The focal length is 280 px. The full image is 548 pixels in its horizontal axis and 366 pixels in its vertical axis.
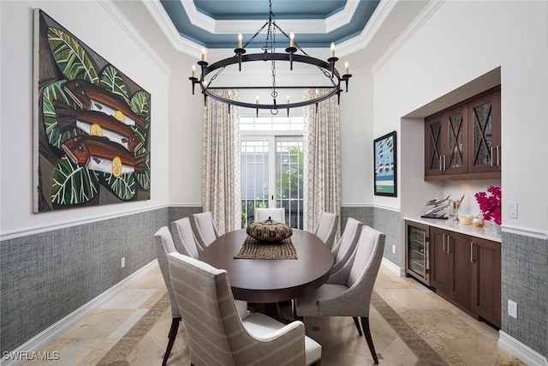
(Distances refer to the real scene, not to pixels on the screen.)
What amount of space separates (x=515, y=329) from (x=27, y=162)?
3.69 meters

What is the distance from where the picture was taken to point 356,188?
4680mm

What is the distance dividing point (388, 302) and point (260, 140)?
3141 millimetres

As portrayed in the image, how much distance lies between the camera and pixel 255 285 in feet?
4.92

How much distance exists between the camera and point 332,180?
4.59 metres

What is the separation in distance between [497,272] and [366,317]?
126cm

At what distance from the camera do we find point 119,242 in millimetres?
3176

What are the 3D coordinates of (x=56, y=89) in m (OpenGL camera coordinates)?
(-1.72, 0.74, -2.21)

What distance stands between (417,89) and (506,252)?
2.02m

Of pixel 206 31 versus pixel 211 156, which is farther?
pixel 211 156

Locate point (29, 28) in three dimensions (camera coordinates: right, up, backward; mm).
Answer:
(-1741, 1097, -1992)

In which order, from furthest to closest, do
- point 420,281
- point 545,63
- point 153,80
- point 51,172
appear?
1. point 153,80
2. point 420,281
3. point 51,172
4. point 545,63

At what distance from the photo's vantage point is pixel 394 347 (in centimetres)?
209

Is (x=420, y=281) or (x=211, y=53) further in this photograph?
(x=211, y=53)

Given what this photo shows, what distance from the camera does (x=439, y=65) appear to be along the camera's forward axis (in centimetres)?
289

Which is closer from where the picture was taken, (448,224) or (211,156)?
(448,224)

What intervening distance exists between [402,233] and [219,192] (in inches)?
110

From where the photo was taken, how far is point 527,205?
194cm

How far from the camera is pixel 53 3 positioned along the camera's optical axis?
220 cm

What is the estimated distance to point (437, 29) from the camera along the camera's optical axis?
2928mm

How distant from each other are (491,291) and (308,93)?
353 cm

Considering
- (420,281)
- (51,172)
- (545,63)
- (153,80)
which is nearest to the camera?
(545,63)

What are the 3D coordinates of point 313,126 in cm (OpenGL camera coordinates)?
(66, 94, -464)
